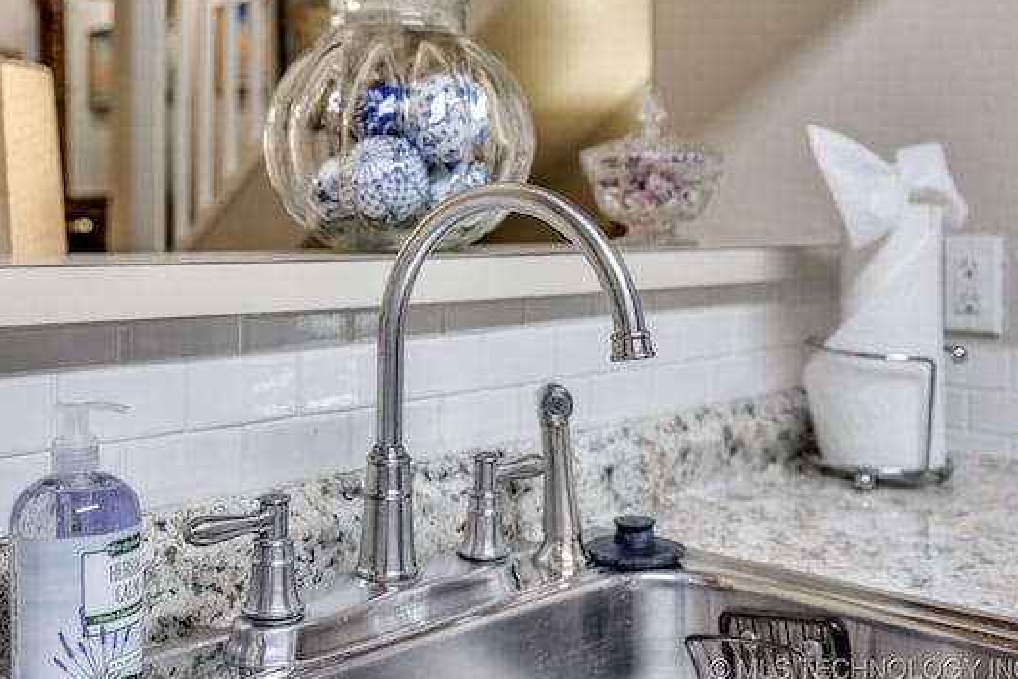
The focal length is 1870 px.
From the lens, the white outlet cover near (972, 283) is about 219 cm away.
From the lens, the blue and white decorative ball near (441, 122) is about 175 cm away.
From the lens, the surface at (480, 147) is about 179 cm away.
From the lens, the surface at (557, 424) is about 171 cm away.
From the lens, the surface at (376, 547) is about 160 cm away.
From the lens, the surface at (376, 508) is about 160 cm away.
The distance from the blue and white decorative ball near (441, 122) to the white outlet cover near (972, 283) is 77 cm.
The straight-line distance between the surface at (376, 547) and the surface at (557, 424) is 21 cm.
